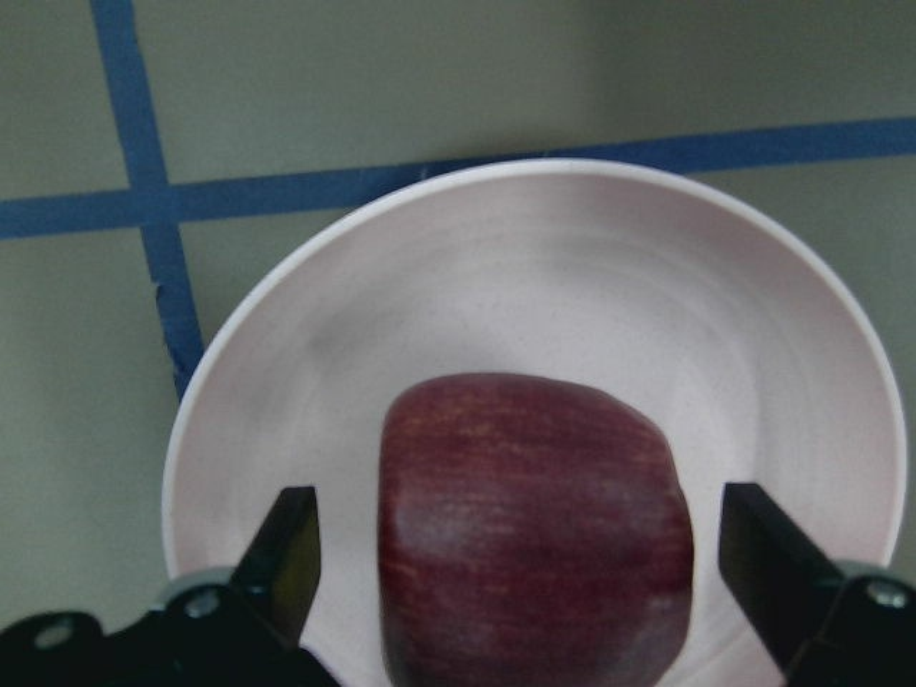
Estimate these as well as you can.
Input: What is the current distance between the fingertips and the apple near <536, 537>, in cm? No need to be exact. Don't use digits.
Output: four centimetres
